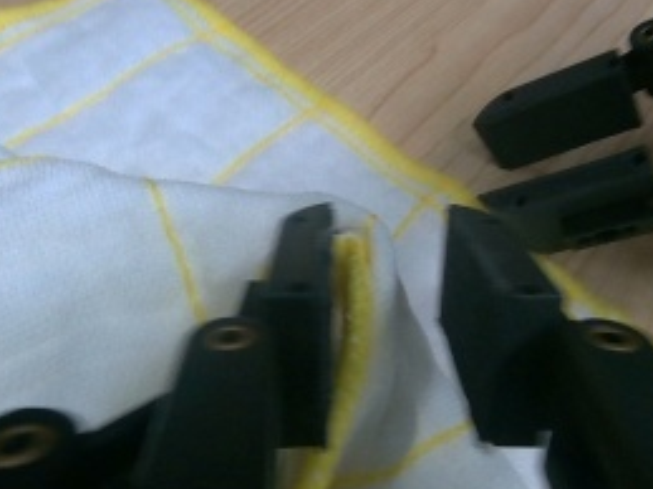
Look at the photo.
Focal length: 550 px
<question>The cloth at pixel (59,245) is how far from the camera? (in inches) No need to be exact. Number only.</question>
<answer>4</answer>
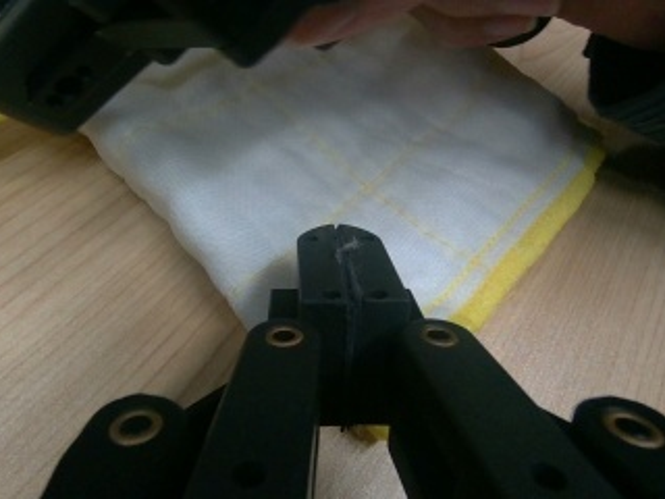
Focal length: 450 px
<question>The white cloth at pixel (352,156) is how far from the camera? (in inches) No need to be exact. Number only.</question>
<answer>6</answer>
